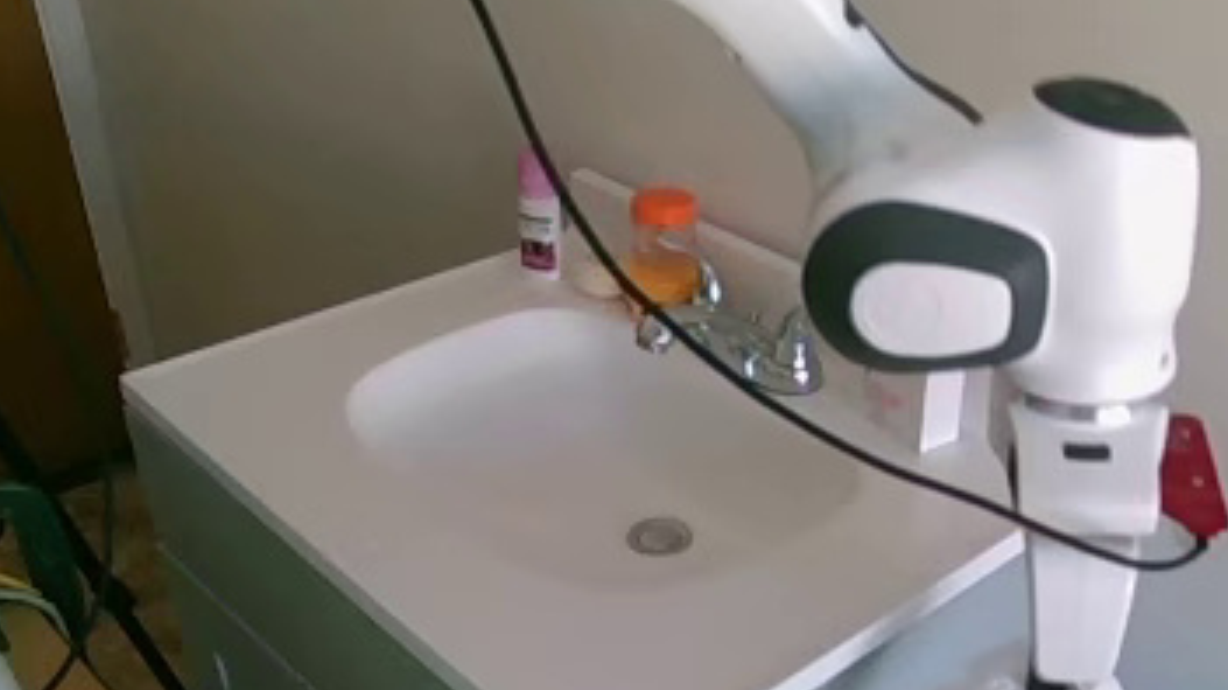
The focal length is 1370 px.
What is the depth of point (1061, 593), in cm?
62.9
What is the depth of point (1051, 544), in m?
0.628
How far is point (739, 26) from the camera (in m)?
0.655
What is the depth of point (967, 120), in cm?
69.9
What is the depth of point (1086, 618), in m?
0.633
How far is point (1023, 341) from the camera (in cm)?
60.8
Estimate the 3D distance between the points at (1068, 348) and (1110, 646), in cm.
13.9
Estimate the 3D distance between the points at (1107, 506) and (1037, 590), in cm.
5.1
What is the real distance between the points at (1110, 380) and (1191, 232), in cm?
7.3
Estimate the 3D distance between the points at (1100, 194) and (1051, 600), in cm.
18.3
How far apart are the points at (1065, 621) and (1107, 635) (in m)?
0.021
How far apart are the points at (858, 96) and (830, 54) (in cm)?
2.6
